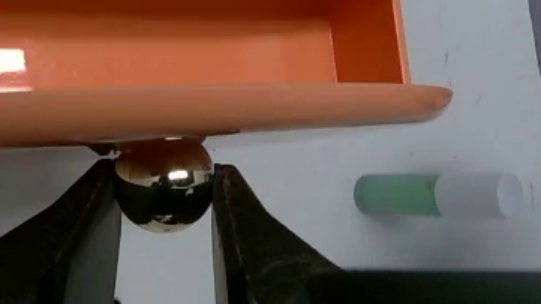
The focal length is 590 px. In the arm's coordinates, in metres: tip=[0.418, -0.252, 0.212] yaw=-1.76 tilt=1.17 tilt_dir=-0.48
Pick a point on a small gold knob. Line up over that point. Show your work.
Small gold knob: pixel (164, 181)
Where the gripper would land: (167, 176)
Offset right in the image ≈ -0.010 m
Offset up in the image ≈ -0.002 m
Image right, in the arm's axes = (cos(yaw), sin(yaw)) = (cos(-1.76), sin(-1.76)) = (-0.188, -0.982)
Image up, in the arm's axes = (-sin(yaw), cos(yaw)) = (0.982, -0.188)
Move = offset right × image right + offset up × image up = -0.010 × (-0.188, -0.982) + (-0.002) × (0.982, -0.188) = (0.000, 0.010) m
New position = tip + move = (0.418, -0.252) + (0.000, 0.010) = (0.418, -0.242) m
Length of the move = √(0.000² + 0.010²) = 0.010 m
Lined up before moving (within 0.02 m)? 0.010 < 0.02, so yes
